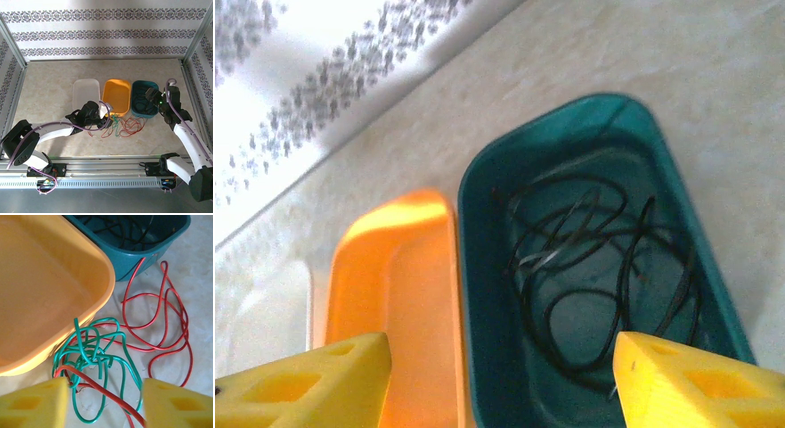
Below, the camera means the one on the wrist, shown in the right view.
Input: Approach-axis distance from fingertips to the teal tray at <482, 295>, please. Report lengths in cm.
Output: For the fingertips to be even with the teal tray at <482, 295>, the arm must advance 15.1 centimetres.
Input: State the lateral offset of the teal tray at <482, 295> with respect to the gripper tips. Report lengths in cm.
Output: The left/right gap between the gripper fingers and the teal tray at <482, 295> measures 1.4 centimetres left.
